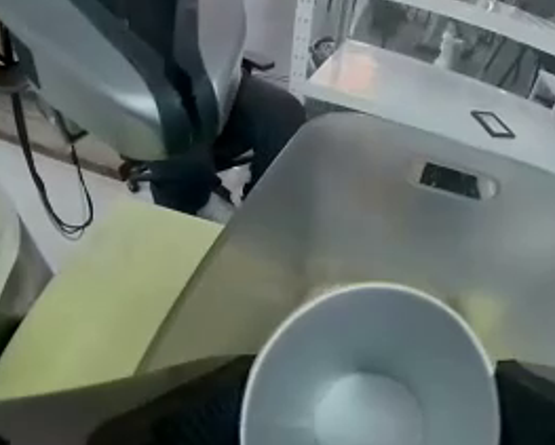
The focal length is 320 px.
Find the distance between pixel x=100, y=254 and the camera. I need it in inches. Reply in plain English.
Roughly 18.1 inches from the viewpoint.
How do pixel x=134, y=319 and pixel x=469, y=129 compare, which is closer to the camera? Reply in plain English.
I'd say pixel x=134, y=319.
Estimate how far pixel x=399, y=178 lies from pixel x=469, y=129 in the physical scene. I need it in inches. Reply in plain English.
Straight line: 34.4 inches.
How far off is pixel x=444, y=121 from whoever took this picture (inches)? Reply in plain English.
Roughly 36.2 inches from the viewpoint.
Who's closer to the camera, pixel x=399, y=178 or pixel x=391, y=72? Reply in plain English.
Pixel x=399, y=178 is in front.
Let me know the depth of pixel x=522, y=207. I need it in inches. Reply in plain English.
I'd say 8.9 inches.
